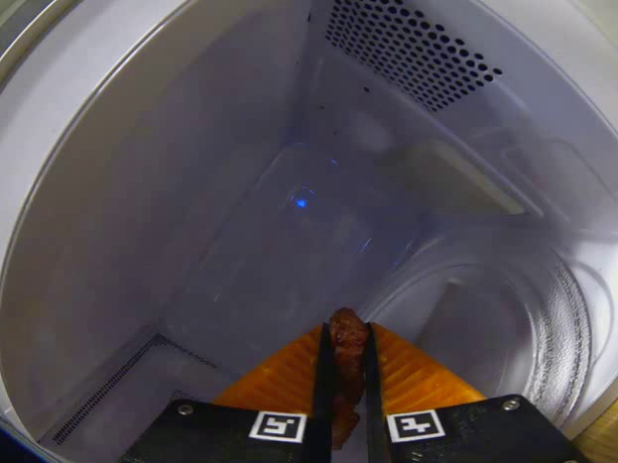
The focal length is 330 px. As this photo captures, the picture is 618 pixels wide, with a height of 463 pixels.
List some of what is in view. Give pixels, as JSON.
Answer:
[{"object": "glass turntable", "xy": [499, 312]}]

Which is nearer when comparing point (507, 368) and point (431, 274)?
point (507, 368)

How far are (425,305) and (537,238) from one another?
0.11m

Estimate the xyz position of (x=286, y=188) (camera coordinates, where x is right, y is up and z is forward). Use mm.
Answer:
(-22, 46, 300)

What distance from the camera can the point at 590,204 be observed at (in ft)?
0.30

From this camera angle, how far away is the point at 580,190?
0.09 m

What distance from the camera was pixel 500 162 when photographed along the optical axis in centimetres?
11.5

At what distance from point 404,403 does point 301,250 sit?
23.4cm

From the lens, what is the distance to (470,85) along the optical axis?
0.08m

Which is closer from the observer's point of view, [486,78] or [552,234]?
[486,78]

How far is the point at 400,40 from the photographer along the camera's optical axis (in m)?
0.08

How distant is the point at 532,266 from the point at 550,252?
1.4cm

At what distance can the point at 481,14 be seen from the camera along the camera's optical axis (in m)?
0.05

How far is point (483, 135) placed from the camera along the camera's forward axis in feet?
0.34

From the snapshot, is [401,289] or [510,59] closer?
[510,59]

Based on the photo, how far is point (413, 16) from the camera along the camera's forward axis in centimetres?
6.6

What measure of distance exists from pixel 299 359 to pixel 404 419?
0.05 meters

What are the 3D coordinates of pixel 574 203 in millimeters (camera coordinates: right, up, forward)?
(114, 9, 100)
